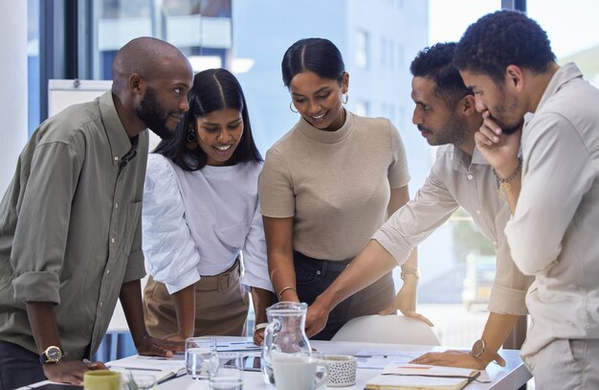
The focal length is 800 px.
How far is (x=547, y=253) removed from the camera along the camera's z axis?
5.49 ft

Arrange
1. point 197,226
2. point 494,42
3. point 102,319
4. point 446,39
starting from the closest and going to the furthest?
1. point 494,42
2. point 102,319
3. point 197,226
4. point 446,39

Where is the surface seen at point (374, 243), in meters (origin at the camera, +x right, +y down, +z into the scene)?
(0.24, 0.16, 2.58)

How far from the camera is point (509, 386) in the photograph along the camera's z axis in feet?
6.70

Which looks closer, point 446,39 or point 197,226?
point 197,226

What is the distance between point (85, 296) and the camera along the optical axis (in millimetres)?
2199

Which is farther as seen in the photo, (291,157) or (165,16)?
(165,16)

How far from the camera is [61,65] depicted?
4.68 m

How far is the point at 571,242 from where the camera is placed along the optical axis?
5.57 feet

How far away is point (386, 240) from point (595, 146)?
1.02m

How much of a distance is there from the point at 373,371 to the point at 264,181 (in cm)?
86

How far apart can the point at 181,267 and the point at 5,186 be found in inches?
61.1

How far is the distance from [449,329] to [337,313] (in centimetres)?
184

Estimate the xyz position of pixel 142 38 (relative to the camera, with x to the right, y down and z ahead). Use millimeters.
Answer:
(-459, -455, 2340)

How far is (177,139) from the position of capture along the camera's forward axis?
2.67 m

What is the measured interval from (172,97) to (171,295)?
757mm

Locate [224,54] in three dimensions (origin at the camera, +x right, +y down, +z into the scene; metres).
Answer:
(-0.43, -0.80, 4.58)

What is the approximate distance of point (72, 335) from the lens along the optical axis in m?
2.19

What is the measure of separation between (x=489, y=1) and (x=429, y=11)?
317 mm

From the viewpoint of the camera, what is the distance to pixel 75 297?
85.7 inches

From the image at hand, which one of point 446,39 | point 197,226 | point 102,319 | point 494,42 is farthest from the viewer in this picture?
point 446,39

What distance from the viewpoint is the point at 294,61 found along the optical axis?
265 cm

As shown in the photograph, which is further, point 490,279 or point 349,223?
point 490,279
